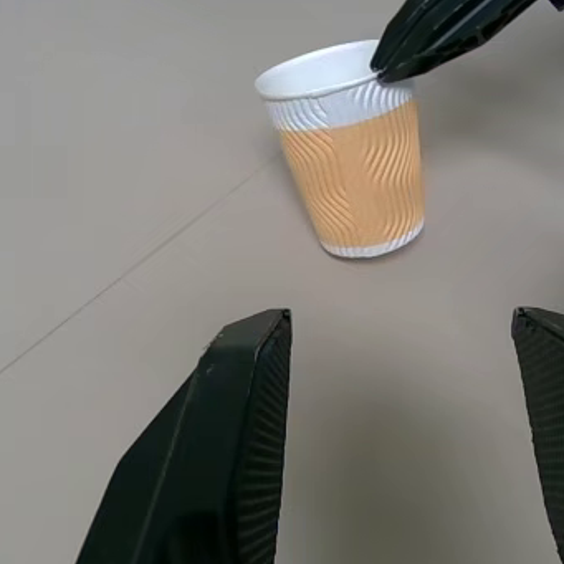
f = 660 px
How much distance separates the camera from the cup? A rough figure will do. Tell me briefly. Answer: Somewhere near 289 mm.
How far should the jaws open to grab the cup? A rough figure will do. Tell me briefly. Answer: Somewhere near 64 mm.
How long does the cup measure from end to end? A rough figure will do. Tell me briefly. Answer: Best guess, 101 mm.
